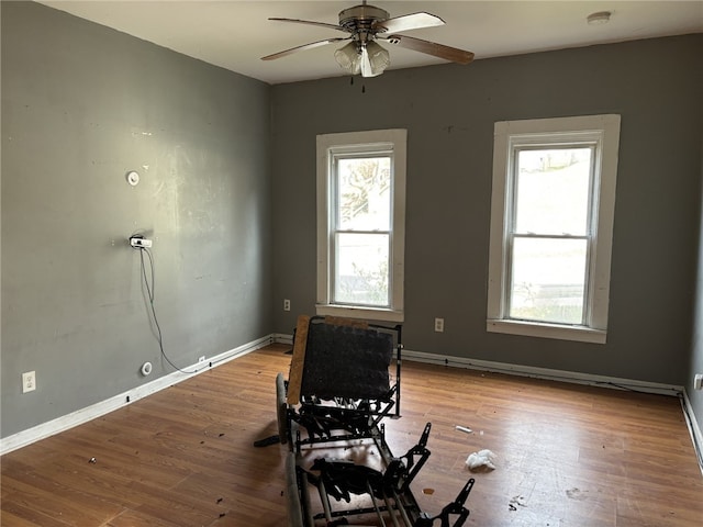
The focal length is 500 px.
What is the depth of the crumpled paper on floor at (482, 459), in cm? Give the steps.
Edges: (465, 461), (496, 461)
Real size ≈ 16.5 cm
Apparent size = 496 − 465 = 31 px
Distance from the camera = focal length × real size ÷ apparent size = 500 × 16.5 ÷ 31 = 266.1 cm
